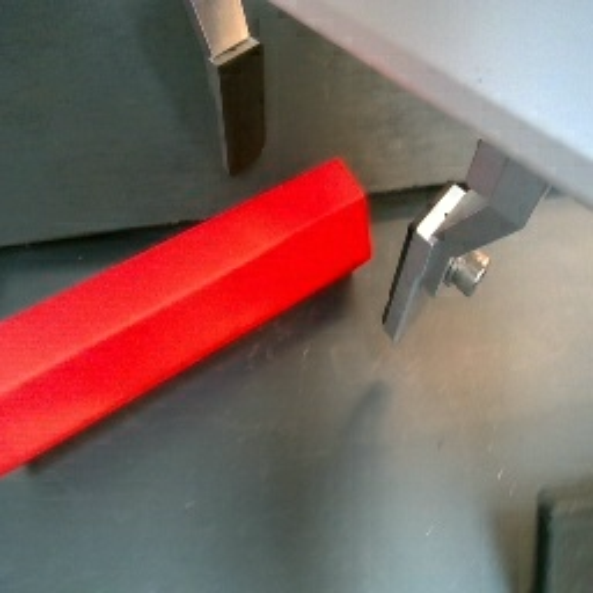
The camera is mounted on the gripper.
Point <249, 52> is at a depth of 0.148 metres.
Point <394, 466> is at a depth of 0.136 metres.
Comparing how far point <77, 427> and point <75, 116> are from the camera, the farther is point <75, 116>.
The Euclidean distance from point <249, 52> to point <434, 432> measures 0.137 metres.
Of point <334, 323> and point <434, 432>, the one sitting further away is point <334, 323>.
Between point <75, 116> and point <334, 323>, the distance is 0.142 metres.
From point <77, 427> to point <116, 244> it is 0.081 metres.
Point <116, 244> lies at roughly 0.184 metres from the camera.
